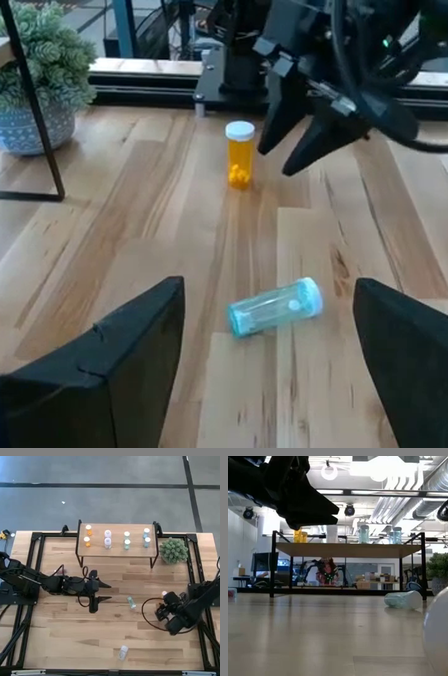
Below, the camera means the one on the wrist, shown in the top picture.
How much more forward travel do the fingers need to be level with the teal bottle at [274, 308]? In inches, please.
5.6 inches
